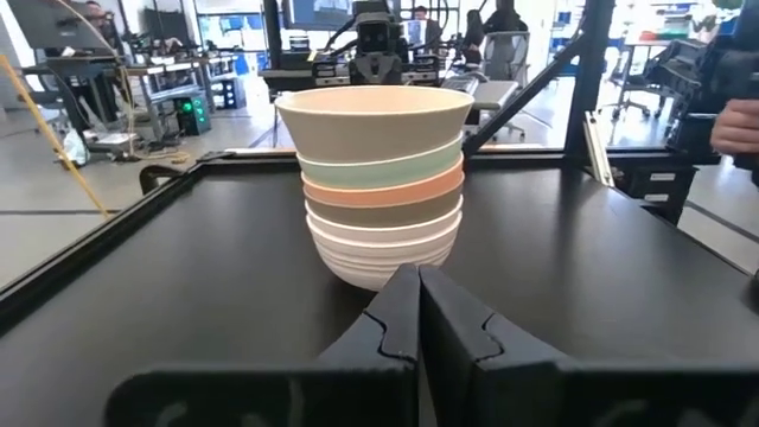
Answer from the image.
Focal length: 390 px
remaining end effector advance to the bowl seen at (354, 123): 18.3 centimetres
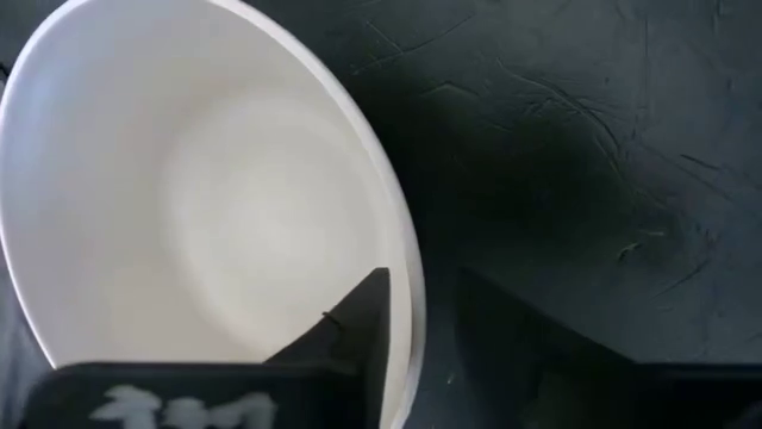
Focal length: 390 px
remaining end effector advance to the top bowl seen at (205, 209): 8.9 centimetres
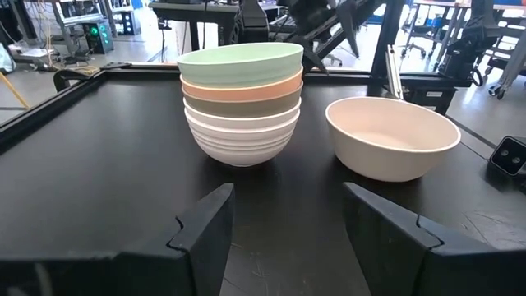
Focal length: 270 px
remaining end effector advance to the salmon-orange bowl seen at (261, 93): 19.6 centimetres
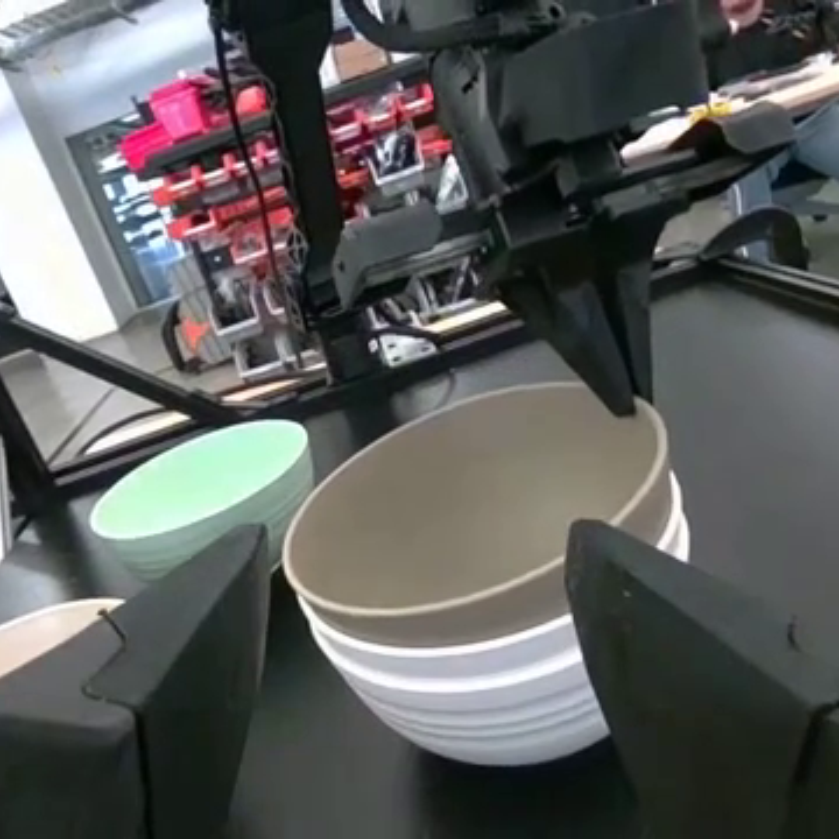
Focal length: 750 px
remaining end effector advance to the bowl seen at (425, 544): 19.7 centimetres
